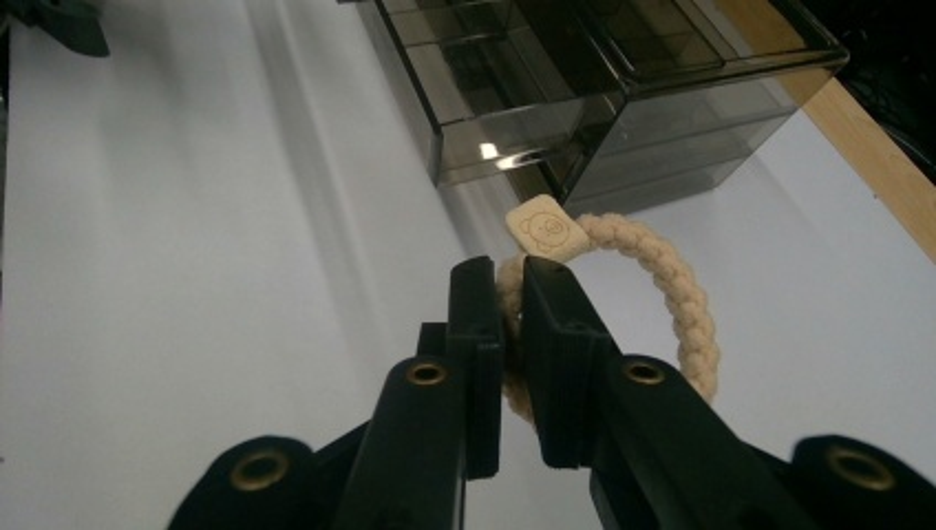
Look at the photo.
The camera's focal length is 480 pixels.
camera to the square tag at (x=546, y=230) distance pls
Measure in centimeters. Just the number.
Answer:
9.3
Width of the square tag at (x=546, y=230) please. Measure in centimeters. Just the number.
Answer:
1.4
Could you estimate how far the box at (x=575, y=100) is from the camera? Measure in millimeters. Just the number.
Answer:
182
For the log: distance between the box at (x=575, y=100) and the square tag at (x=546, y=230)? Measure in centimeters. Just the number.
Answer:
10.8
